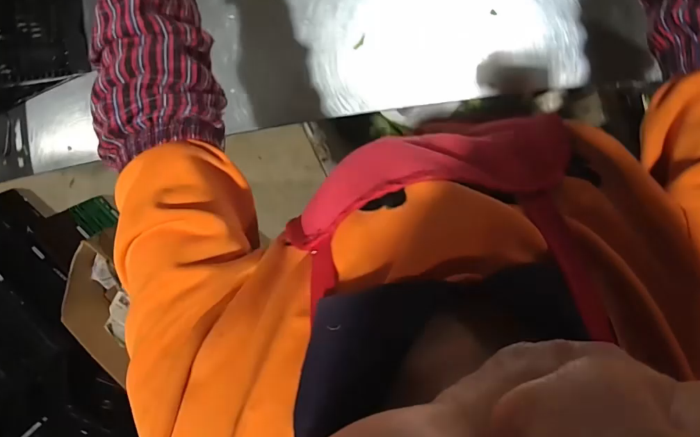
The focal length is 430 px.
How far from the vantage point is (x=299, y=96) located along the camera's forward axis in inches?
24.33

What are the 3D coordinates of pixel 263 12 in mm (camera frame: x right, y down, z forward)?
(-124, -303, 567)

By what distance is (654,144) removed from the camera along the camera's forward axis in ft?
0.747

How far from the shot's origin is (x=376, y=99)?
570mm

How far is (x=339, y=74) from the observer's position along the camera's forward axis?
1.855ft

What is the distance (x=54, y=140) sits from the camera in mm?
783

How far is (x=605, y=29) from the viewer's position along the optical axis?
0.464 metres

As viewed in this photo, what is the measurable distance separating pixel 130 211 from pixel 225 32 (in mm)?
436

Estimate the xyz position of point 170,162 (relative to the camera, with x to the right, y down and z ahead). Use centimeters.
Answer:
(-11.8, -3.6, 26.4)

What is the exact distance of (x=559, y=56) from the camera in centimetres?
47.8

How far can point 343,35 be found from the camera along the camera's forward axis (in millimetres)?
547

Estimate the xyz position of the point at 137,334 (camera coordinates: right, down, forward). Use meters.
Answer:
(-0.123, 0.072, 0.224)

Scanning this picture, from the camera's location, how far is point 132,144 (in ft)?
0.911
